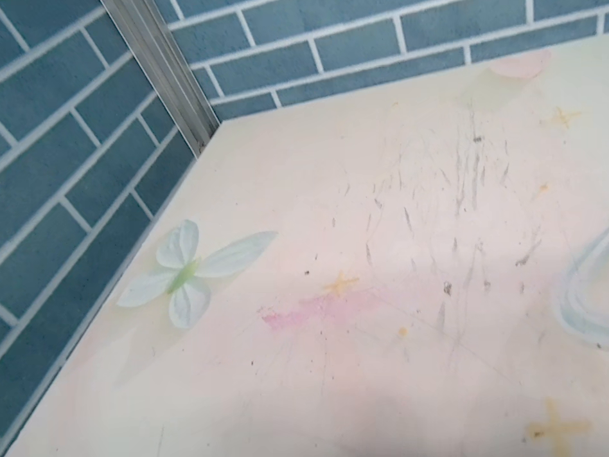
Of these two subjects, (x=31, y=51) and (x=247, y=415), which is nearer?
(x=247, y=415)

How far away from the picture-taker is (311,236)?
30.3cm

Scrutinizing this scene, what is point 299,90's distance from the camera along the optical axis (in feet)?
1.565

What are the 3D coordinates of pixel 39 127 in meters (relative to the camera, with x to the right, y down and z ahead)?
(-0.209, -0.077, 0.402)

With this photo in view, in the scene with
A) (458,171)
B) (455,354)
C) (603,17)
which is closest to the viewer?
(455,354)

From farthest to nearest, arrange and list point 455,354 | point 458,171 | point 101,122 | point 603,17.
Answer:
point 101,122 → point 603,17 → point 458,171 → point 455,354

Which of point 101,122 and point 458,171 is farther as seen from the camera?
point 101,122

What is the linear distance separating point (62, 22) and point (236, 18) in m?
0.146

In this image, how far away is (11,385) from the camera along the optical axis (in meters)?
0.348

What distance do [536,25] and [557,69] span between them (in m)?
0.064

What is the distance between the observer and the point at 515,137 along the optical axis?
293mm

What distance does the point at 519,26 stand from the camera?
379 millimetres

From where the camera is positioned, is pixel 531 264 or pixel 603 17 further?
pixel 603 17

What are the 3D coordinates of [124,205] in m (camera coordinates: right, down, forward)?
(-0.165, -0.020, 0.454)

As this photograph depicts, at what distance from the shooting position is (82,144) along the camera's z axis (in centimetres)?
43.0

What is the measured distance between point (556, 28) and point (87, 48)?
1.438 ft

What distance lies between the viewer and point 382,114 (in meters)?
0.393

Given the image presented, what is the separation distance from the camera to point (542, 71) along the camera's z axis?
1.127ft

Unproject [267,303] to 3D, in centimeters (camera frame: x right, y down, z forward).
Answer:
(-1.9, 4.4, 27.3)

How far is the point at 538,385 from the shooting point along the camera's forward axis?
17.2 centimetres

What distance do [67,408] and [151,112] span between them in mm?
309

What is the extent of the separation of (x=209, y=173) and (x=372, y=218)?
193mm

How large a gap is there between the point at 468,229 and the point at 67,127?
0.356m
